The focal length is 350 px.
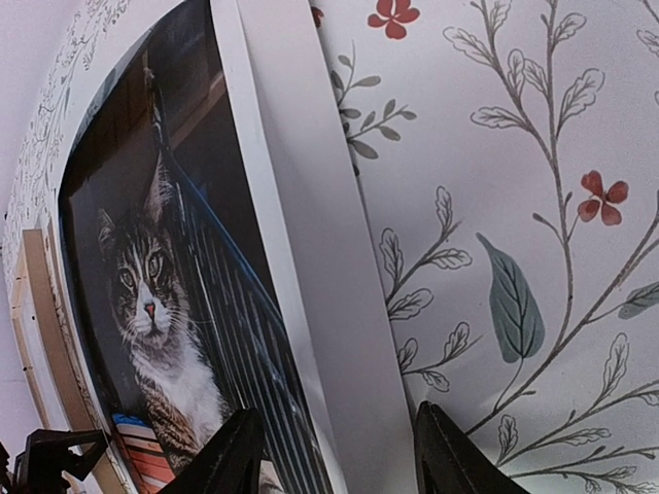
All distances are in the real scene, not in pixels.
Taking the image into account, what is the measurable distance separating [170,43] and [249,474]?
192 millimetres

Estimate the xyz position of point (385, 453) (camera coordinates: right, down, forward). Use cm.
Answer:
(1.8, 6.9, 10.1)

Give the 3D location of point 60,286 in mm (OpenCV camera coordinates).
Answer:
(-270, 41, 276)

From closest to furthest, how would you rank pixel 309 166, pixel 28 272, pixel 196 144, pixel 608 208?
pixel 608 208
pixel 309 166
pixel 196 144
pixel 28 272

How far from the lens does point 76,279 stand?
0.235m

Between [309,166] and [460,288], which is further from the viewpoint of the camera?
[309,166]

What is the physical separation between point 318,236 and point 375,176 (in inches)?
1.03

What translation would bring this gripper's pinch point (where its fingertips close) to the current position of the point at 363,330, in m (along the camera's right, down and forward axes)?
(0.008, -0.027, 0.010)

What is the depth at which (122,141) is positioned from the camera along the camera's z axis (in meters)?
0.176

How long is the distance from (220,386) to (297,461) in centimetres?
4.6

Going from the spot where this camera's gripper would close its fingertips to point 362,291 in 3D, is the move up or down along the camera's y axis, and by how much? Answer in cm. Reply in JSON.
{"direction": "up", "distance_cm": 3.9}

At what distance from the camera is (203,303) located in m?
0.139

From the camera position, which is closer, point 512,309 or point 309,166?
point 512,309

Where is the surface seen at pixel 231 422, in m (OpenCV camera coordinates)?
(-0.026, 0.046, 0.081)

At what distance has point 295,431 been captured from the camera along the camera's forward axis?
0.117 meters

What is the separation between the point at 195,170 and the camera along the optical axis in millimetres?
138

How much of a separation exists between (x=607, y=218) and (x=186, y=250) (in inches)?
5.93

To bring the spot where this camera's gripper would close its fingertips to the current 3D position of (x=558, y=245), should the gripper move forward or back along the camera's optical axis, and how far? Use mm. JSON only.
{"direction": "back", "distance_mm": 19}

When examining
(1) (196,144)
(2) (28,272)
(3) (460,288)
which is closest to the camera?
(3) (460,288)

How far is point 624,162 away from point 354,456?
0.394 ft

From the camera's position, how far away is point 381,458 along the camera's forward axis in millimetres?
102

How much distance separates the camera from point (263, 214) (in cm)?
12.0

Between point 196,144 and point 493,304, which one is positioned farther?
point 196,144

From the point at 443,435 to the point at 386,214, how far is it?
2.39 inches

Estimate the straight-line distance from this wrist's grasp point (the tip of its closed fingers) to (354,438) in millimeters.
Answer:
19

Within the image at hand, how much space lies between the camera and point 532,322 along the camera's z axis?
0.258ft

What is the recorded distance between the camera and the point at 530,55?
72mm
